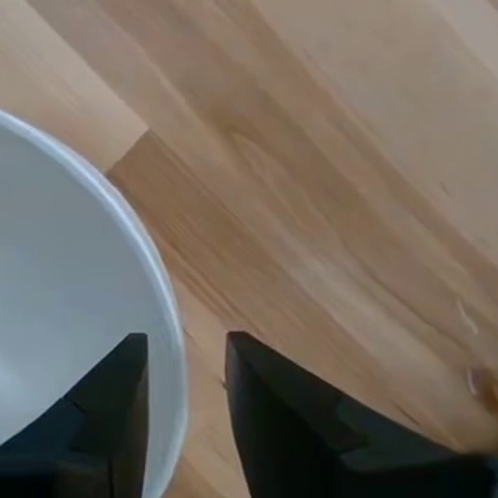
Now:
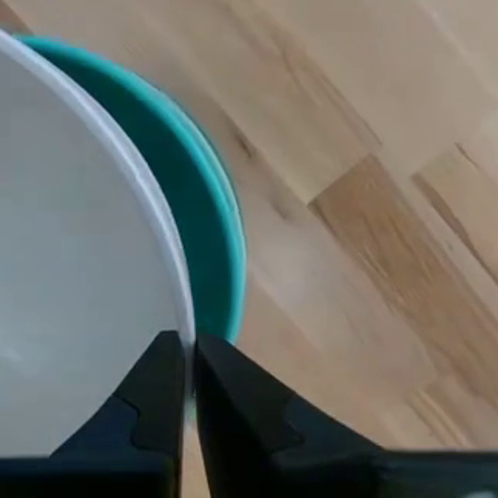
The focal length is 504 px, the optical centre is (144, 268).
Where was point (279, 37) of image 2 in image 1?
out of view
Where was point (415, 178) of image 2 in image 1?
out of view
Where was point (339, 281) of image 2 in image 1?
out of view
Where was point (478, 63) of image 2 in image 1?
out of view
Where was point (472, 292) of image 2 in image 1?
out of view
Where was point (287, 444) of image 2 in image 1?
on the gripper
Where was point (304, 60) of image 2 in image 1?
out of view
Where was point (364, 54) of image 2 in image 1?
out of view
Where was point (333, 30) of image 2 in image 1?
out of view
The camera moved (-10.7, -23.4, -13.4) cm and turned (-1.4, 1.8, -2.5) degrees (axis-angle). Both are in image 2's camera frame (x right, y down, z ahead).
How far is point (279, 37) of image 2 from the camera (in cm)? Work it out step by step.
Match in image 1: out of view, so can't triangulate
Estimated depth ≈ 23.4 cm
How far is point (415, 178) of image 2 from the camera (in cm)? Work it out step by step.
Match in image 1: out of view, so can't triangulate
Estimated depth ≈ 24.2 cm
